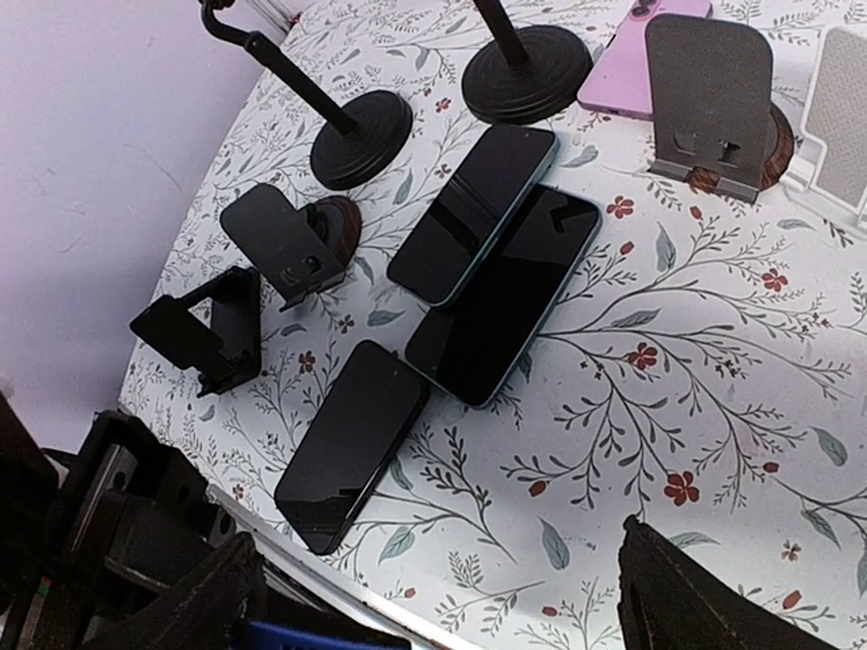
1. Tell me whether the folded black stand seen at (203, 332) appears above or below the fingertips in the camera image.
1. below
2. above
2. above
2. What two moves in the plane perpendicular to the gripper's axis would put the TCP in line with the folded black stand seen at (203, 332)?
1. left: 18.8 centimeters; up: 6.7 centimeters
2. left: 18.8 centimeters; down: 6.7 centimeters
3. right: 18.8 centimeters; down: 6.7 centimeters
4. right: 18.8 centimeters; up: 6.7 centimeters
2. left: 18.8 centimeters; down: 6.7 centimeters
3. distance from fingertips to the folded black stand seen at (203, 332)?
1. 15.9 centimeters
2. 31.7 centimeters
2. 31.7 centimeters
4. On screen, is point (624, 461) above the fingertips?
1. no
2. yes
2. yes
